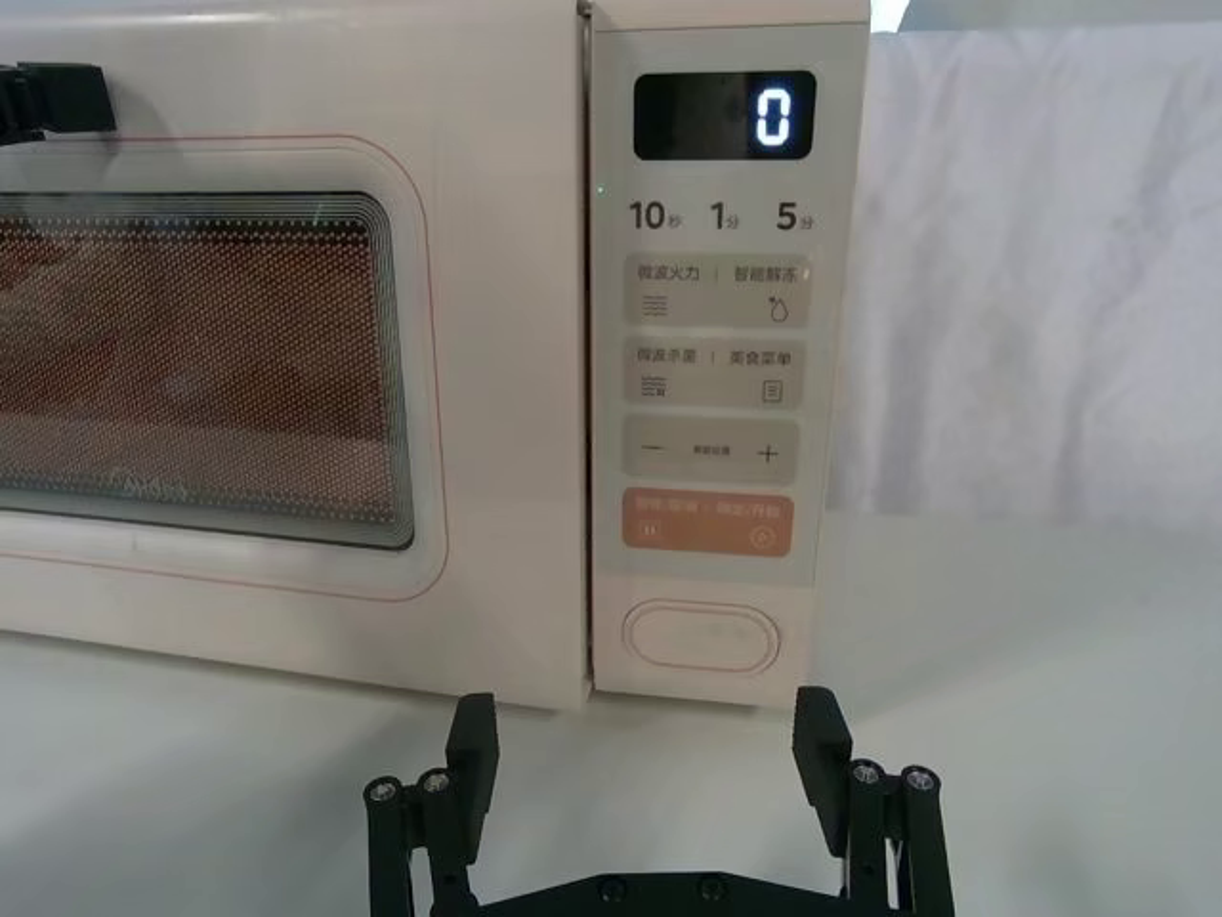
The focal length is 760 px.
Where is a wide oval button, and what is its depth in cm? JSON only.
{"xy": [701, 637], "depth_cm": 27.8}
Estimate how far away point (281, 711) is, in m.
0.298
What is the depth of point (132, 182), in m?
0.258
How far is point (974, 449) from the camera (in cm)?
55.1
